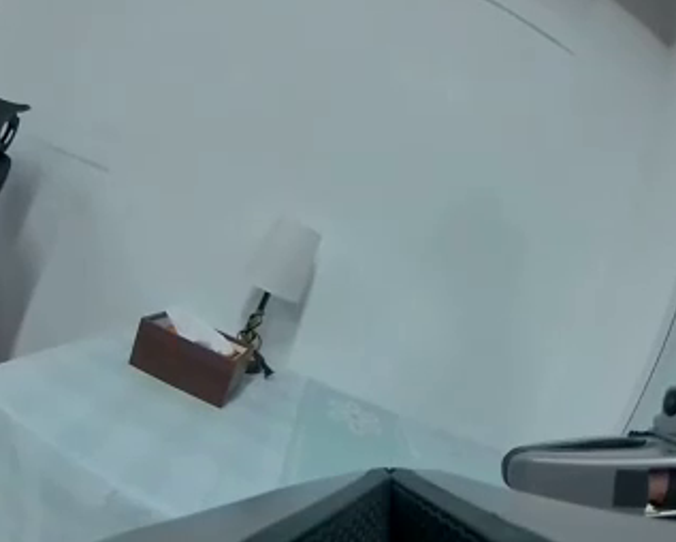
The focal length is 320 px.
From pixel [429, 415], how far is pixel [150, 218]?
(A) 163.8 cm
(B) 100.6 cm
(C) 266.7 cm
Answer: (B)
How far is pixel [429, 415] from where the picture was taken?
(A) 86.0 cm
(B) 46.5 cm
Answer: (A)
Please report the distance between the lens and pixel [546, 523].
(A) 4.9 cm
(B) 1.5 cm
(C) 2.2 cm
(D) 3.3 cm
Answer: (A)
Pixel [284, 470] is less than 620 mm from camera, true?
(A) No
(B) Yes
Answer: (B)
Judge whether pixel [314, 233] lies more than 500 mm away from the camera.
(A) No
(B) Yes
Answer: (B)
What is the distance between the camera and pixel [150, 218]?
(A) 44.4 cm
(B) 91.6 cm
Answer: (B)
